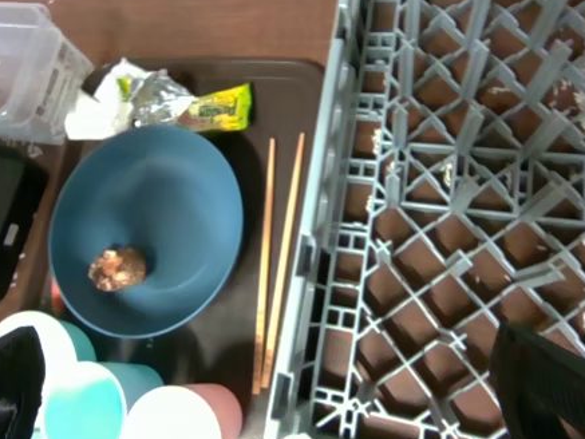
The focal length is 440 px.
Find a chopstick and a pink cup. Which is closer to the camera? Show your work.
Chopstick: at (269, 173), depth ≈ 43.1 cm
Pink cup: at (201, 404), depth ≈ 31.2 cm
Comparison: 31.2 < 43.1
Answer: pink cup
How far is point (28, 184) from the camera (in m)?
0.482
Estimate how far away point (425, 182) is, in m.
0.384
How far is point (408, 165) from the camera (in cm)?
39.2
